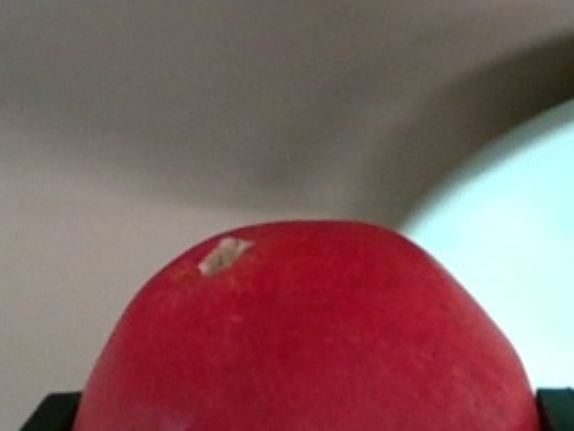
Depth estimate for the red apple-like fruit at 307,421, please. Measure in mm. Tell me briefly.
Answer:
Estimated at 115 millimeters.
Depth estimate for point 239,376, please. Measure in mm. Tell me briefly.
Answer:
Estimated at 118 millimeters.
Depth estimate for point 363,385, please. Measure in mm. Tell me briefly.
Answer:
Estimated at 117 millimeters.
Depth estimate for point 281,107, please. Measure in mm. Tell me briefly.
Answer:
Estimated at 238 millimeters.
